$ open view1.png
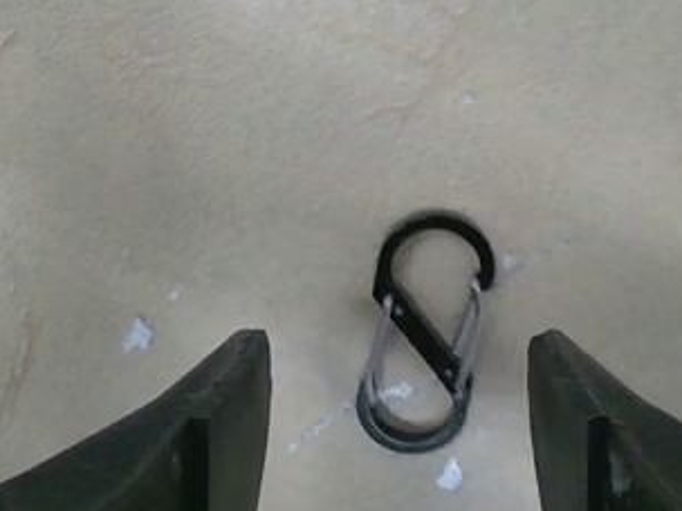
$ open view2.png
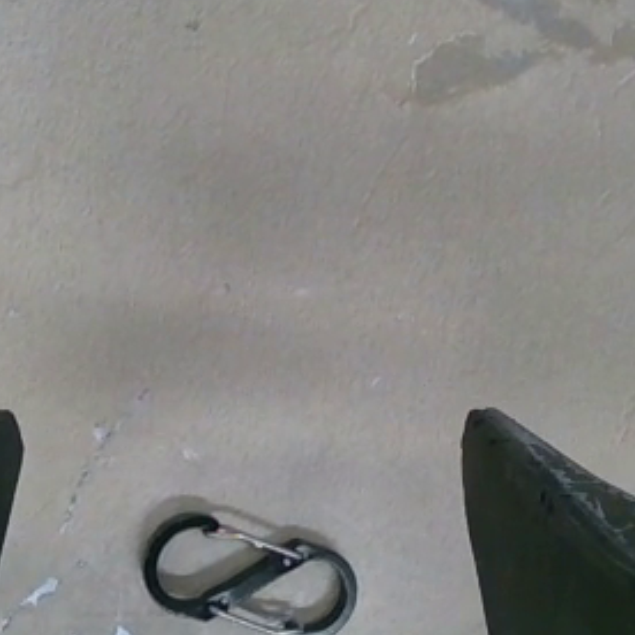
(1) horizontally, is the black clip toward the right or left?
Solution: left
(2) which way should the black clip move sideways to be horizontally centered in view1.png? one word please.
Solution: left
